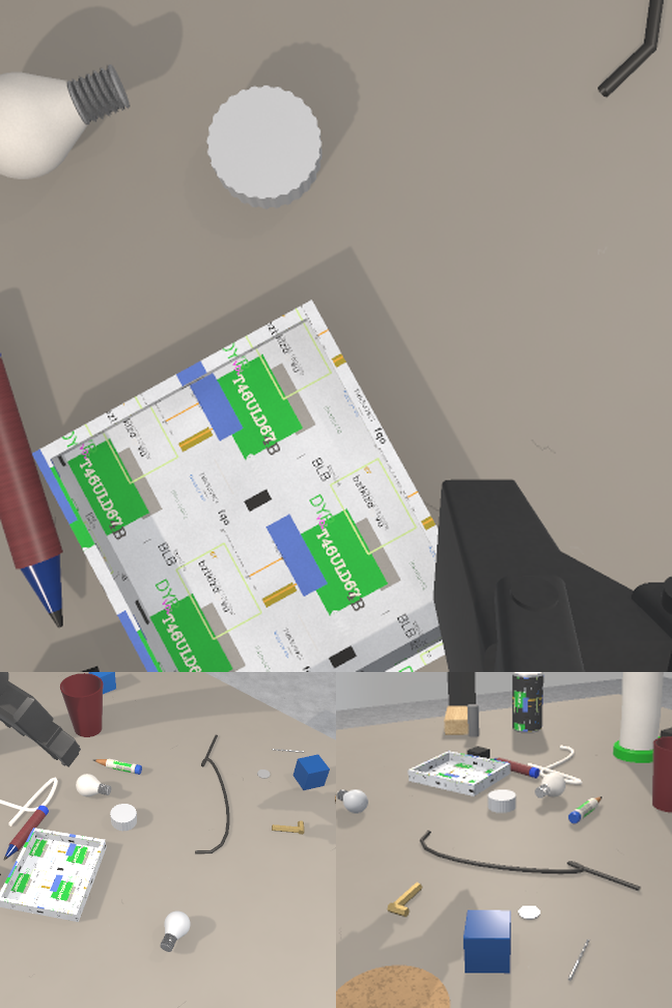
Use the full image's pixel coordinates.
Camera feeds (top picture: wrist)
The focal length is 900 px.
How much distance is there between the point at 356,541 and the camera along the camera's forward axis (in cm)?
33.1

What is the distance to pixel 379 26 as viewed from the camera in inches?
13.47

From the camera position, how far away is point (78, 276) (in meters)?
0.34

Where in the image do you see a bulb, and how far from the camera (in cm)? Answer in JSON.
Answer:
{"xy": [36, 118], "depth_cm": 30.6}

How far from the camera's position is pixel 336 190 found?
0.34 meters

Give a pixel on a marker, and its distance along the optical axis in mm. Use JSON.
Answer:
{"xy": [9, 465], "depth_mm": 318}

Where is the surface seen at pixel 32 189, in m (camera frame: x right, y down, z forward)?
(-0.115, -0.055, 0.339)

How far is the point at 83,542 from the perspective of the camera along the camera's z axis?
0.31 metres

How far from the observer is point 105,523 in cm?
33.1

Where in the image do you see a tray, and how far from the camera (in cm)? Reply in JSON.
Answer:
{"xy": [255, 515], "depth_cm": 33.1}

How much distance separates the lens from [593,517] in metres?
0.34

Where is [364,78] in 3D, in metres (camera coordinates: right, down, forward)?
(0.011, -0.097, 0.341)

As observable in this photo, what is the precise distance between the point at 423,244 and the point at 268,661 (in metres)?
0.16

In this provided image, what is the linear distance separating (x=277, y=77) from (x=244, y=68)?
1.3 cm

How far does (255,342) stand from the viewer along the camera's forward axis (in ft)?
1.04

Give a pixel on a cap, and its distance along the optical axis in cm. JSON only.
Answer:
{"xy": [265, 146], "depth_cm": 32.0}
